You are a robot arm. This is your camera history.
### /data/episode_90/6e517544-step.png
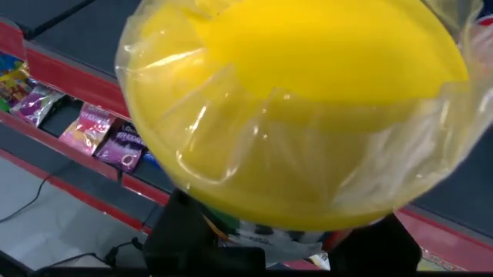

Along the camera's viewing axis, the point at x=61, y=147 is 712 mm out.
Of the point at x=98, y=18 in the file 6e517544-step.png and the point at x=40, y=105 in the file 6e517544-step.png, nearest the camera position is the point at x=98, y=18 in the file 6e517544-step.png.
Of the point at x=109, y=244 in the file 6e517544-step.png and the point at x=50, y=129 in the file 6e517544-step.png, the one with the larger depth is the point at x=109, y=244 in the file 6e517544-step.png.
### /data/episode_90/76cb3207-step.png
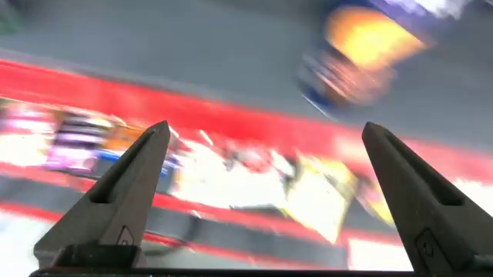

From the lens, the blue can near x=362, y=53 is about 204 mm away.
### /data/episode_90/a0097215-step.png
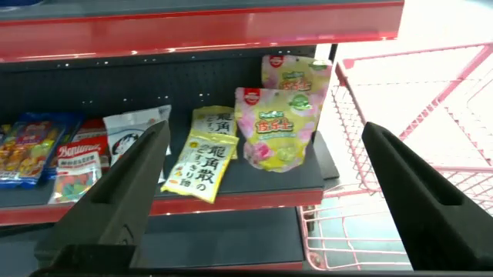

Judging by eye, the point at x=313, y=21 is 280 mm from the camera.
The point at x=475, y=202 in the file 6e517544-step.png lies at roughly 272 mm from the camera.
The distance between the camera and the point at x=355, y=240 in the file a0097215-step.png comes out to 925 mm.
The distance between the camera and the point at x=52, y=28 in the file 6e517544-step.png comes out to 336 mm.
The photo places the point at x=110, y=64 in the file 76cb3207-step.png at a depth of 237 mm.
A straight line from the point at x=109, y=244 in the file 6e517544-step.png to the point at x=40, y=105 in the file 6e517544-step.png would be 591 mm long.
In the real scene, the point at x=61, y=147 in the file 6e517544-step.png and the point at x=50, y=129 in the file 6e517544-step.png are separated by 63 mm, point to point.
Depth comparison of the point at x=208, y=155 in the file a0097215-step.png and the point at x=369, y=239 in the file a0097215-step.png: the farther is the point at x=369, y=239 in the file a0097215-step.png.
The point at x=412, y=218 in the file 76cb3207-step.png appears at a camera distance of 87 mm.
